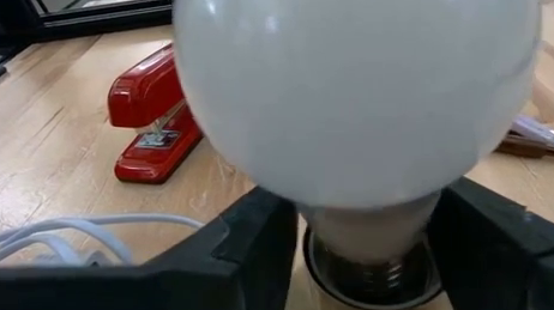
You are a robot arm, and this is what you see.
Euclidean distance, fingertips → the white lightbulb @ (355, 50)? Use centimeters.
6.8
